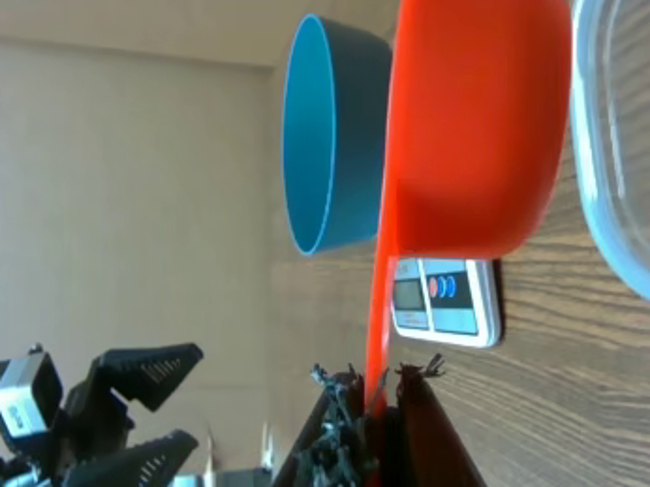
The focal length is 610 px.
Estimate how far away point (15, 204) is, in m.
1.044
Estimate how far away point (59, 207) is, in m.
1.069
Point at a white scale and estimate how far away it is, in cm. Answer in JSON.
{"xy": [444, 292], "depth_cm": 40.9}
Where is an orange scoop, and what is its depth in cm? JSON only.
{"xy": [481, 61], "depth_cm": 9.2}
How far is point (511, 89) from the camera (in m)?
0.092
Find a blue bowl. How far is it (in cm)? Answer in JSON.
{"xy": [339, 62], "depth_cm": 36.0}
